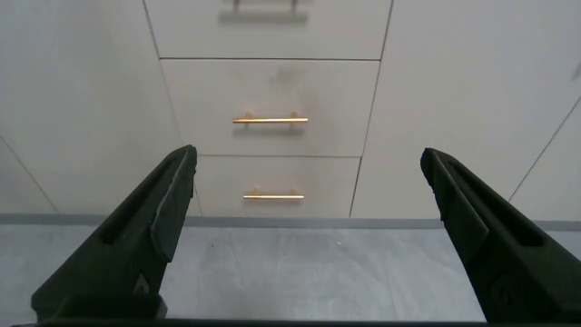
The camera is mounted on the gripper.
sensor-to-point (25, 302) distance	751 millimeters.
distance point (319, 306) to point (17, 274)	816 millimeters.
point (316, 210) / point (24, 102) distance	755 millimeters.
